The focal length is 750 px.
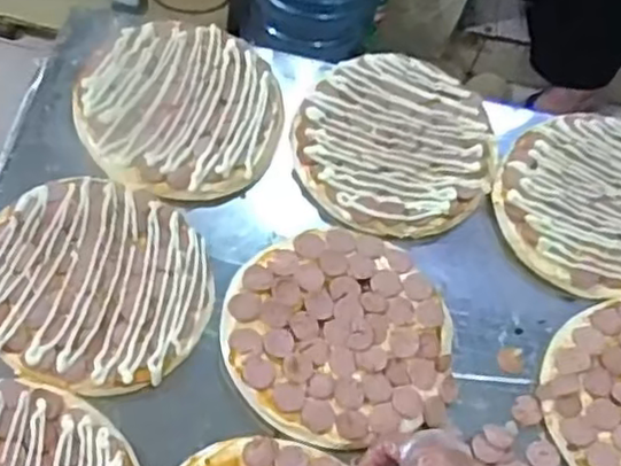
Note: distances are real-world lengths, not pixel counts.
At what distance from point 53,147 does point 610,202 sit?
54.0 cm

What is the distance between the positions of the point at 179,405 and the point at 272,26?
1188mm

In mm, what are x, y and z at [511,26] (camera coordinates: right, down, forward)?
(478, -490, 1983)

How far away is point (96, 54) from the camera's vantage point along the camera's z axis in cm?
76.6

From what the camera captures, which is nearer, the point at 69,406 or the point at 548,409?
the point at 69,406

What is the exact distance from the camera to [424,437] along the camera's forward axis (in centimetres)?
55.9

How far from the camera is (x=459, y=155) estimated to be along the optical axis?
77.4 cm

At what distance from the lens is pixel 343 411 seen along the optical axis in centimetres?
62.0

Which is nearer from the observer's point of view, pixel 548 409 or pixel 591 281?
pixel 548 409

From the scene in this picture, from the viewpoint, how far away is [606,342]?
700 mm

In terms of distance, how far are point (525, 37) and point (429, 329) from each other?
4.706 ft

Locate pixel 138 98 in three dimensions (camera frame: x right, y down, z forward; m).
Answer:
(-0.169, -0.130, 0.743)

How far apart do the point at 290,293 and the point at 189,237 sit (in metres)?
0.105

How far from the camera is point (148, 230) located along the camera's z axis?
0.666 metres

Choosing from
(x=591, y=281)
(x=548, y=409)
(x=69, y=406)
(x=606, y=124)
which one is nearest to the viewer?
(x=69, y=406)

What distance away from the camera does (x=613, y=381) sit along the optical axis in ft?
2.234

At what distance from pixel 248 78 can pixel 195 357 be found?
0.961 ft

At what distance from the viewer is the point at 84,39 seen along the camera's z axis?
0.784m

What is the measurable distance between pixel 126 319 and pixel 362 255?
0.733ft

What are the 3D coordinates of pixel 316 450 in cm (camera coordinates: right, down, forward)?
(0.5, 17.7, 60.1)

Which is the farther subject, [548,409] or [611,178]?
[611,178]

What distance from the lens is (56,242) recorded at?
636 millimetres

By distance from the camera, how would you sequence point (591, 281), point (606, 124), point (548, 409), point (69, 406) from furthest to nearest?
point (606, 124) → point (591, 281) → point (548, 409) → point (69, 406)
